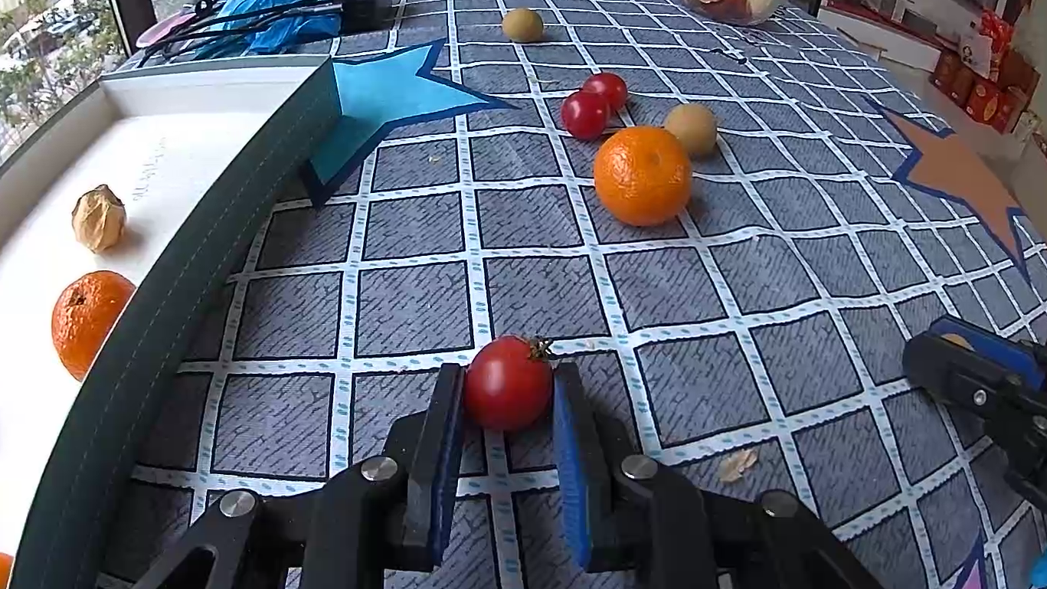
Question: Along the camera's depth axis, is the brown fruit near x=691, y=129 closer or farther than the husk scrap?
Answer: farther

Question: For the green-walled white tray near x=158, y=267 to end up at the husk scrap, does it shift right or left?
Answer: right

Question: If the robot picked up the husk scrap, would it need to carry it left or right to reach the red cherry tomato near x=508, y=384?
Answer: left

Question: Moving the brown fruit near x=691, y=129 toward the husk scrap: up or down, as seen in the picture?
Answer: down

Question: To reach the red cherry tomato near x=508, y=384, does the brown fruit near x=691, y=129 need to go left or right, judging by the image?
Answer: left

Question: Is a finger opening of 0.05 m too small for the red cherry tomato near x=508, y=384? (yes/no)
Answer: no

